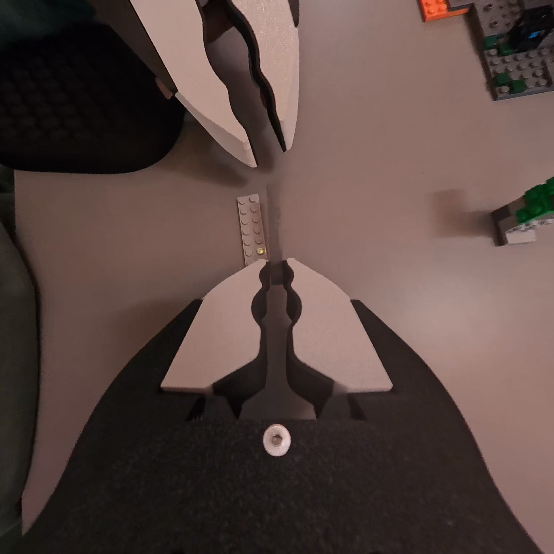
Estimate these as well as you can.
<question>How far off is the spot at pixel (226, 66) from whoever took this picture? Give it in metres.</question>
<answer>Its depth is about 0.198 metres.</answer>
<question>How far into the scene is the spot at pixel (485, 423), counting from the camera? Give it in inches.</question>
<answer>It's roughly 5.4 inches from the lens.</answer>
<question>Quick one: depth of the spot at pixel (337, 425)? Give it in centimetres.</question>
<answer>Looks like 5.2 centimetres.</answer>
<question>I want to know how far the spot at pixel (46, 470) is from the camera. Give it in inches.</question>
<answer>The depth is 6.3 inches.</answer>
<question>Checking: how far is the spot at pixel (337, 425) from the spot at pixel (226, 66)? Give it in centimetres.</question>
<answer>They're about 26.4 centimetres apart.</answer>
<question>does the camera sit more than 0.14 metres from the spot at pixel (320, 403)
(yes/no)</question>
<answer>No</answer>
